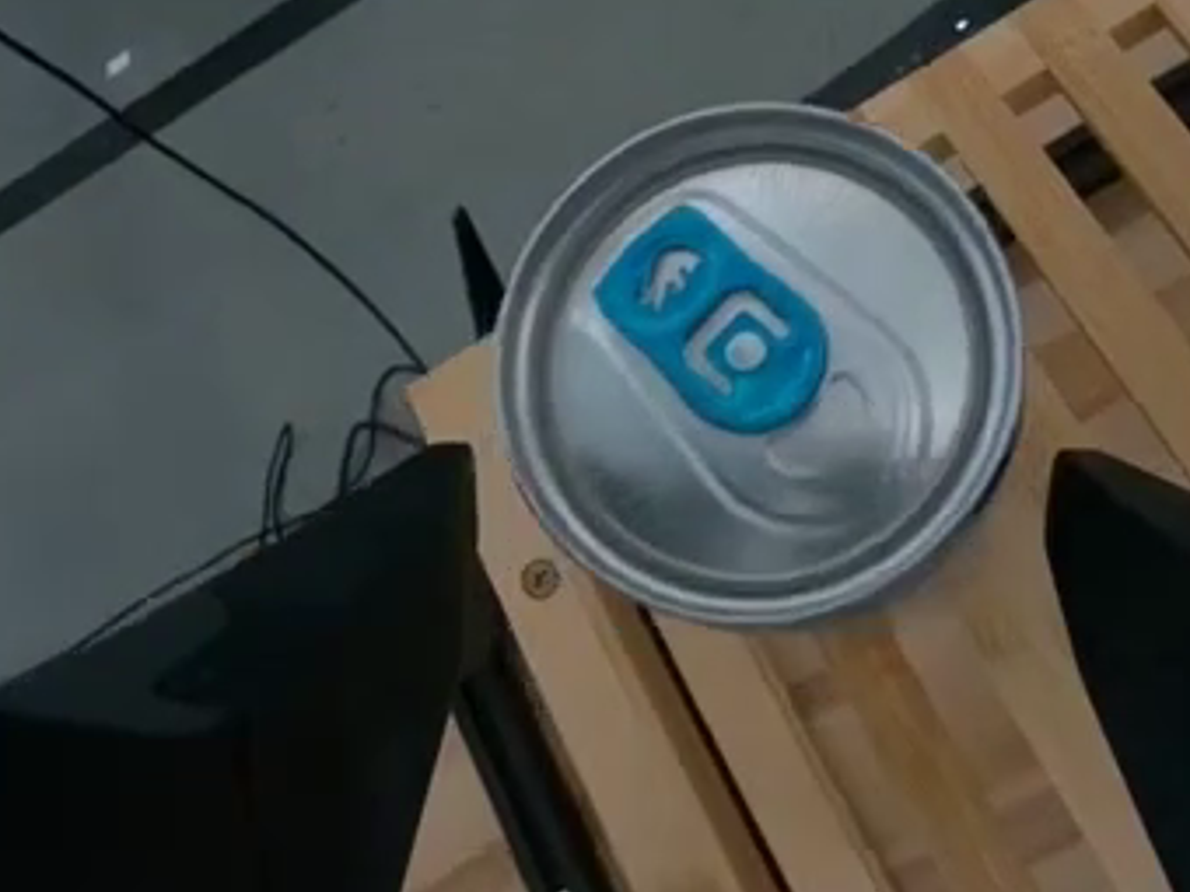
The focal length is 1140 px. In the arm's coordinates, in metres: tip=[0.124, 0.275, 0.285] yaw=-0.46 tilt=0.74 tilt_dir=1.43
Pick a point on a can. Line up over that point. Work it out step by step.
Can: pixel (764, 358)
Going straight down, the gripper lands at: (790, 512)
Gap right in the image ≈ -0.001 m
Gap up in the image ≈ 0.014 m
Image right, in the arm's axes = (cos(yaw), sin(yaw)) = (cos(-0.46), sin(-0.46)) = (0.896, -0.444)
Image up, in the arm's axes = (-sin(yaw), cos(yaw)) = (0.444, 0.896)
Move = gap right * image right + gap up * image up = -0.001 * (0.896, -0.444) + 0.014 * (0.444, 0.896) = (0.005, 0.013) m
New position = tip + move = (0.124, 0.275) + (0.005, 0.013) = (0.129, 0.288) m
Length of the move = sqrt(0.005^2 + 0.013^2) = 0.014 m
Lined up before moving (within 0.02 m)? 0.014 < 0.02, so yes
